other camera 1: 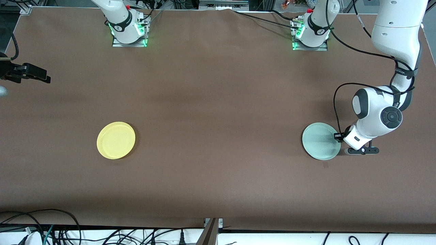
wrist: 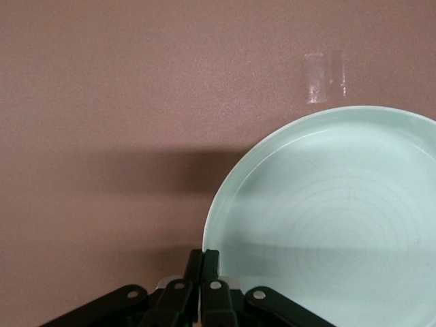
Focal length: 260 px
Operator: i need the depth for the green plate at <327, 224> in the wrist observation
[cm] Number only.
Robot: 16.1
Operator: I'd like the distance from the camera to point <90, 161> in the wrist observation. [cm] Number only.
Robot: 16.8
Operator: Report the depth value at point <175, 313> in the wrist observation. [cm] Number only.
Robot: 9.2
